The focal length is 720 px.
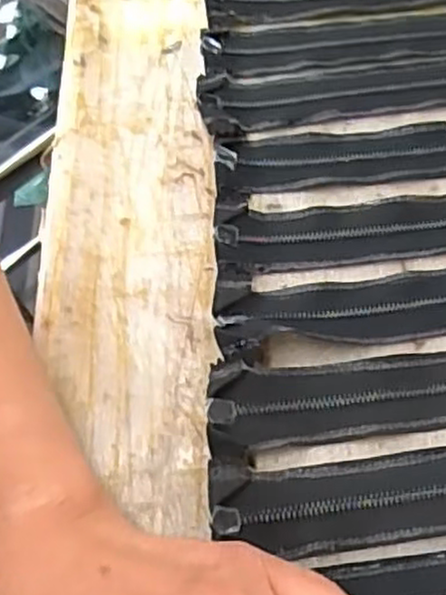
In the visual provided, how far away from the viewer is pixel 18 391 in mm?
255

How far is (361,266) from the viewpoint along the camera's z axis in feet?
1.015

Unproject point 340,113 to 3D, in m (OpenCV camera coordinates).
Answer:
(0.059, -0.092, 0.354)

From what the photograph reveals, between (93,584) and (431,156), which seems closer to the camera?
(93,584)

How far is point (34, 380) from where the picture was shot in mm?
263

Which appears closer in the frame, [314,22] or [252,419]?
[252,419]

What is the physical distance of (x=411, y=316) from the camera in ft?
0.963

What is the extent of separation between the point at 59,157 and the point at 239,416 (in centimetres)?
16.7

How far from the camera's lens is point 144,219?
0.337 meters

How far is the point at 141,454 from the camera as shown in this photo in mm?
282

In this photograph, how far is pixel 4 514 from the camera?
22.7cm

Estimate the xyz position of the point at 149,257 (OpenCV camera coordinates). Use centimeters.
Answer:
(-3.1, -1.8, 32.7)

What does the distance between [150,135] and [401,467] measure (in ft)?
0.664

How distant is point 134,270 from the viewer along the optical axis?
32.4cm

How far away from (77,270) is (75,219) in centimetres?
2.8

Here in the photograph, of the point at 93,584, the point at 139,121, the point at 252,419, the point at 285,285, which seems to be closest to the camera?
the point at 93,584

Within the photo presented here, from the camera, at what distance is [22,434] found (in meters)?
0.242

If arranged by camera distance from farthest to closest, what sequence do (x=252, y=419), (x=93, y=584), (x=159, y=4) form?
(x=159, y=4), (x=252, y=419), (x=93, y=584)

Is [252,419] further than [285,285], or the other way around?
[285,285]

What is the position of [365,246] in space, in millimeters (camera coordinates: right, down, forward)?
(64, -23, 314)

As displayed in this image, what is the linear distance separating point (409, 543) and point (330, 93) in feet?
0.724

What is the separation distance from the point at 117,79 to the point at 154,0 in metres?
0.062

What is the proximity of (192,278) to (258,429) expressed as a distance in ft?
0.256
